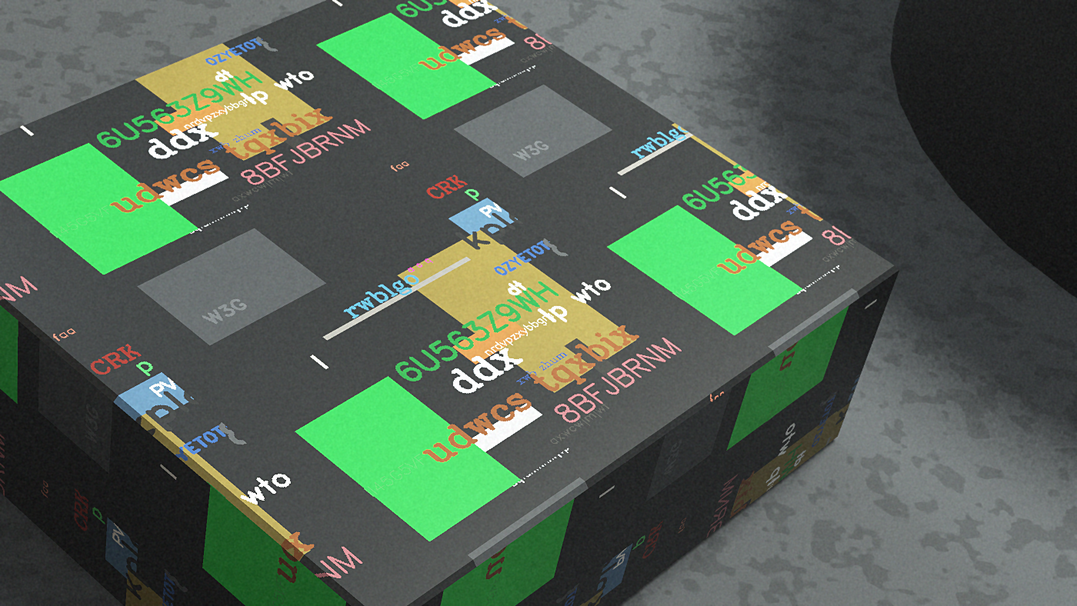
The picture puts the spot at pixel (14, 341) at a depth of 29.8cm.
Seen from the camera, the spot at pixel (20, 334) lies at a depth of 29.5cm.
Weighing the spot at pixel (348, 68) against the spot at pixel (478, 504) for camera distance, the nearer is the spot at pixel (478, 504).
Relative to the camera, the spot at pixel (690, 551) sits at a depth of 33.8cm.
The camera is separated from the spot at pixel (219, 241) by 31.4cm.
